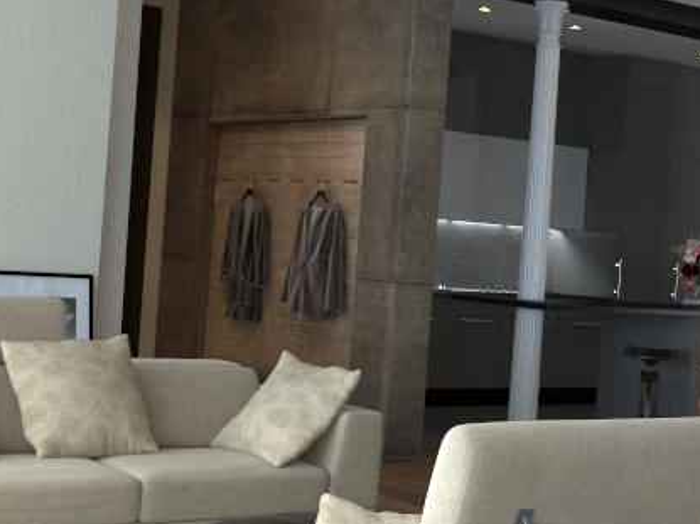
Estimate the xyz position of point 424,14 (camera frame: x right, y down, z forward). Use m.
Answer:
(0.43, -1.42, 8.54)

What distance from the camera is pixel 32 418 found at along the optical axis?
18.1 ft

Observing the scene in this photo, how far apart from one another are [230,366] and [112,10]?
2.16 meters

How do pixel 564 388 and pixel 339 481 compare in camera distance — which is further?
pixel 564 388

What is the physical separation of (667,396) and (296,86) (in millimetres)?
3290

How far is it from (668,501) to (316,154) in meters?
6.83

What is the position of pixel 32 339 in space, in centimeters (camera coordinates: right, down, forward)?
(-118, 29, 579)

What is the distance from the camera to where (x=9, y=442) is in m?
5.57

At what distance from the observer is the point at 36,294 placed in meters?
7.35

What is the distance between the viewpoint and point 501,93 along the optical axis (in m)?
12.3

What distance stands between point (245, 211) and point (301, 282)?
3.46ft

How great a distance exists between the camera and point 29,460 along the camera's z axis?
5.40m

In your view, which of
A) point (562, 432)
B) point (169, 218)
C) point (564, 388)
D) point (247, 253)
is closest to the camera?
point (562, 432)

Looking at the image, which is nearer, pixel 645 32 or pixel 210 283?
pixel 210 283

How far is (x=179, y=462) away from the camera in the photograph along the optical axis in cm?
557

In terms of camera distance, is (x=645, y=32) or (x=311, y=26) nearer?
(x=311, y=26)

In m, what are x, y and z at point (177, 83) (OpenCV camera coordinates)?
(-1.22, -1.28, 10.90)

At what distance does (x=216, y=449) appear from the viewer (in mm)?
5956

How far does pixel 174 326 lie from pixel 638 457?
8.20 m

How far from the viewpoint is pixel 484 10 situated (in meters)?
10.9

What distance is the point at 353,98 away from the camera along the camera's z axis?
29.5ft

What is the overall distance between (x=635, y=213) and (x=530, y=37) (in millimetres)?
1798

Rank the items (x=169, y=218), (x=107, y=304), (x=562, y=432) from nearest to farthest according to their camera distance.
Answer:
(x=562, y=432) → (x=107, y=304) → (x=169, y=218)
